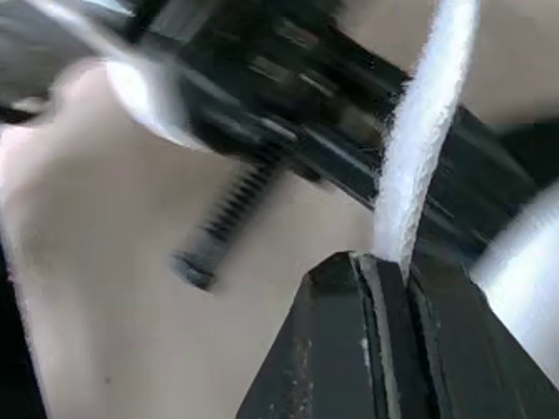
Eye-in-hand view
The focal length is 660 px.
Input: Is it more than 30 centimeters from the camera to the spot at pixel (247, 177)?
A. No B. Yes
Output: A
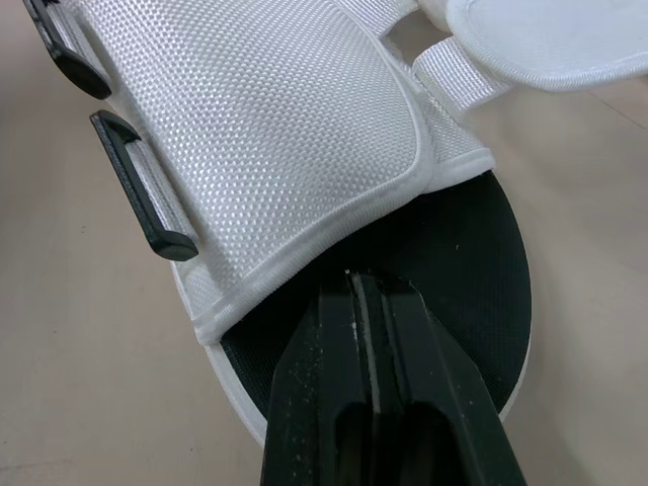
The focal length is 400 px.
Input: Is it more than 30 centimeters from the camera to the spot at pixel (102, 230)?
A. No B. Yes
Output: A
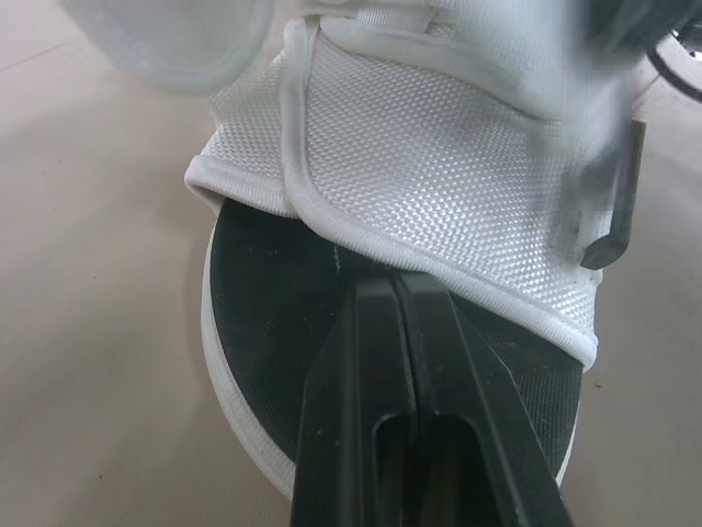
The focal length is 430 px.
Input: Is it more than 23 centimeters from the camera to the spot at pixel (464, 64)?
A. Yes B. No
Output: B
